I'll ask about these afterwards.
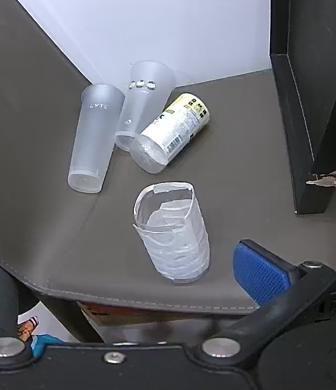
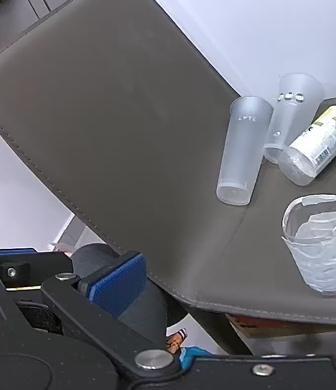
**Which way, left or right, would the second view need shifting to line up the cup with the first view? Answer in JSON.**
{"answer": "left"}

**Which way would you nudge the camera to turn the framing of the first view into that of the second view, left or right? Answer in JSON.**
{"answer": "left"}

